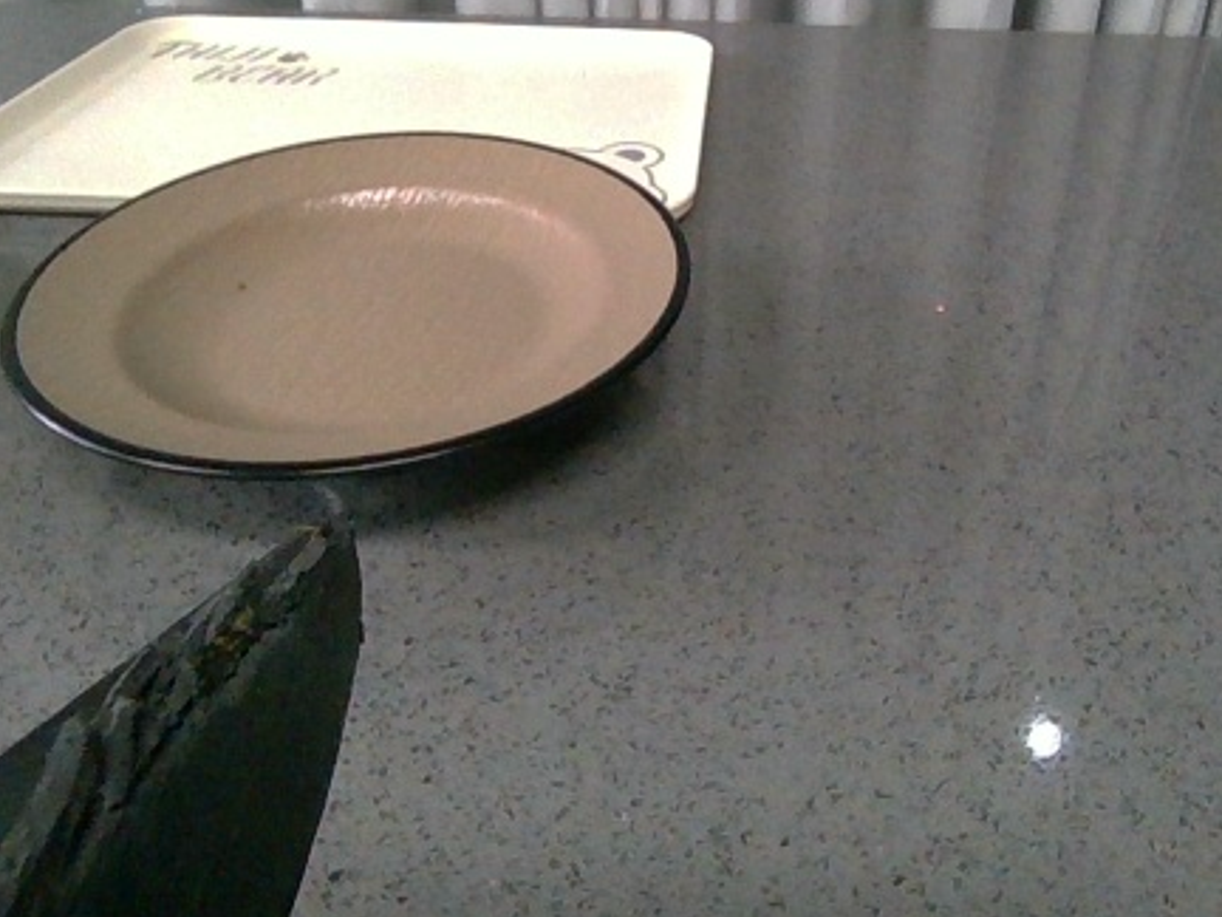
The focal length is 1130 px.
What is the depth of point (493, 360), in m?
0.39
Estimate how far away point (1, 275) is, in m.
0.48
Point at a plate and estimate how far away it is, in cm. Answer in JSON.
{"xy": [346, 304], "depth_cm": 42.1}
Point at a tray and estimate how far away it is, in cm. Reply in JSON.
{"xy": [176, 97], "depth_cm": 65.8}
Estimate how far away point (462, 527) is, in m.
0.35
